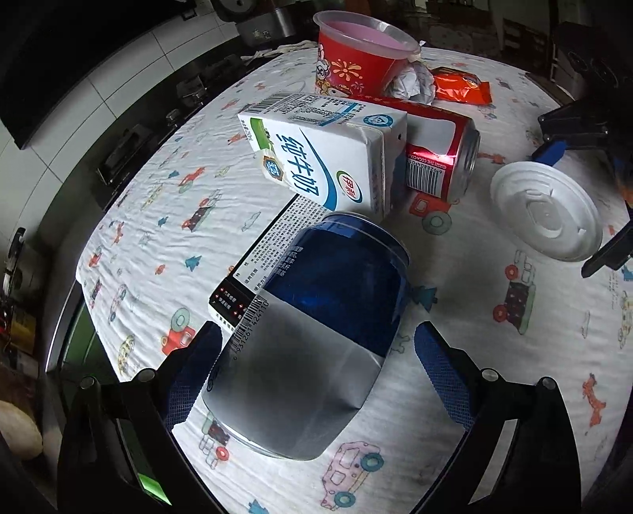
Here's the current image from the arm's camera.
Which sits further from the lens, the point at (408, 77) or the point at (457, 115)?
The point at (408, 77)
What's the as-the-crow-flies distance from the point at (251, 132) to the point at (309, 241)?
103 mm
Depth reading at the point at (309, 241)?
106 mm
